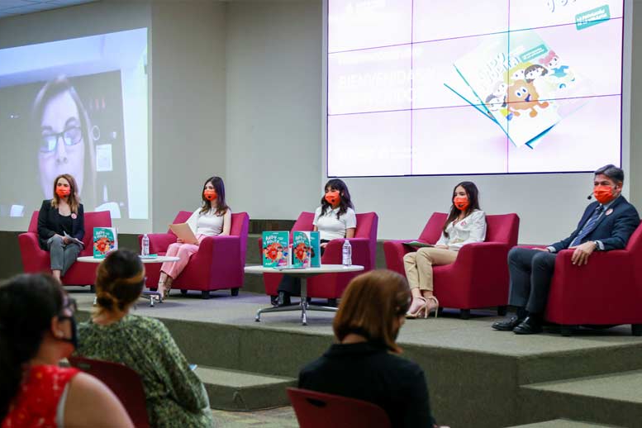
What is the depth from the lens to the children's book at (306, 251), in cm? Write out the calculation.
Opposite edges: (306, 231), (306, 266)
Physical span across the line of sight ≈ 23.8 cm
Span in the image = 266 - 231 = 35 px
Focal length ≈ 980 px
Distance from the camera = focal length × physical span / span in the image = 980 × 23.8 / 35 = 666.4 cm
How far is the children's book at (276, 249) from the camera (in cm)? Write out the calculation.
Opposite edges: (275, 231), (275, 267)
Physical span across the line of sight ≈ 24.3 cm
Span in the image = 267 - 231 = 36 px
Distance from the camera = focal length × physical span / span in the image = 980 × 24.3 / 36 = 661.5 cm
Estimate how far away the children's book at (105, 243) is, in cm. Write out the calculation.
Opposite edges: (103, 227), (103, 258)
Physical span across the line of sight ≈ 24.7 cm
Span in the image = 258 - 227 = 31 px
Distance from the camera = focal length × physical span / span in the image = 980 × 24.7 / 31 = 780.8 cm
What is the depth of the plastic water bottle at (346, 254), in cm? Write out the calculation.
Opposite edges: (347, 239), (347, 266)
Physical span across the line of sight ≈ 18.8 cm
Span in the image = 266 - 239 = 27 px
Distance from the camera = focal length × physical span / span in the image = 980 × 18.8 / 27 = 682.4 cm
